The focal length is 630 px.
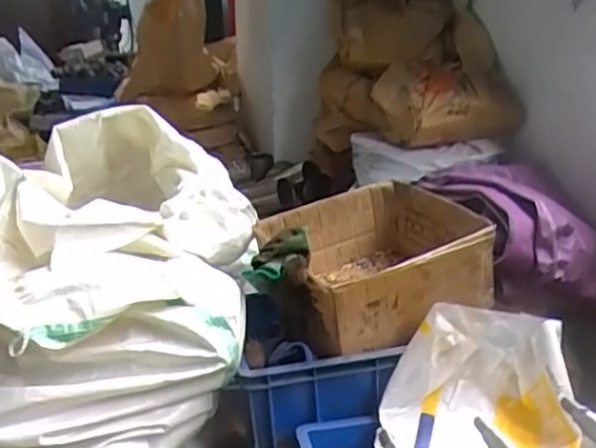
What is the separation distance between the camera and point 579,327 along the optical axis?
1.165m

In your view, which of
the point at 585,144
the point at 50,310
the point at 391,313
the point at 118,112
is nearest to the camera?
the point at 50,310

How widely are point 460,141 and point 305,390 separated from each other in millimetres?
764

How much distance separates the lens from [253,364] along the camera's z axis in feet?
3.020

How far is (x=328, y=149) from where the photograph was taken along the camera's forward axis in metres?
1.674

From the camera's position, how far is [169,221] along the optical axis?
3.125 feet

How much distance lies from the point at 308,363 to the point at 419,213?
35.9cm

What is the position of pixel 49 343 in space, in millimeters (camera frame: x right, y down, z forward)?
(-305, 146, 770)

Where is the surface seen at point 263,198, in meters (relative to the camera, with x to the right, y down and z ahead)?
(-0.086, -0.063, 1.564)

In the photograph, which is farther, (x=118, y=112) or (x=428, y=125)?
(x=428, y=125)

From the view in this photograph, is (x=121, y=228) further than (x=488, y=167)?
No

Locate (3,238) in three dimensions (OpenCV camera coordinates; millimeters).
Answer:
(-387, 19, 827)

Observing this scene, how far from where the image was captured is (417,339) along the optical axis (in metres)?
0.889

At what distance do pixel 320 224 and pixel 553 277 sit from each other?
0.402m

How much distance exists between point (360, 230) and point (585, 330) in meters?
0.458

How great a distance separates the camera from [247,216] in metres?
1.056

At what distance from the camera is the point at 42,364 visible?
2.741 feet

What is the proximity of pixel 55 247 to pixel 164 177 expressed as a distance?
0.341 m

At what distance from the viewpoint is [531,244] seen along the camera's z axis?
3.401ft

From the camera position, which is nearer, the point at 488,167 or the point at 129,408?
the point at 129,408

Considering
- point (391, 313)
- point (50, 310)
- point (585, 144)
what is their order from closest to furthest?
point (50, 310) → point (391, 313) → point (585, 144)

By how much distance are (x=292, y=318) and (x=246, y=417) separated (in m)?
0.184

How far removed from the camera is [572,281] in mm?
1077
